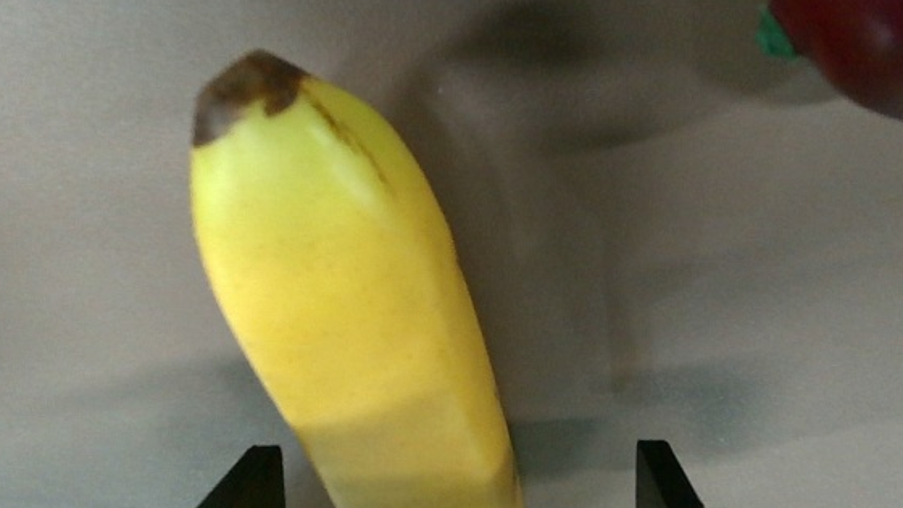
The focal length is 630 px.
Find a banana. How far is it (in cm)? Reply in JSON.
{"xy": [323, 233], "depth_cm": 8.3}
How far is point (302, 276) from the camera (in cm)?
8.6
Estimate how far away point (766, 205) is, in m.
0.13
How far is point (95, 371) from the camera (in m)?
0.15
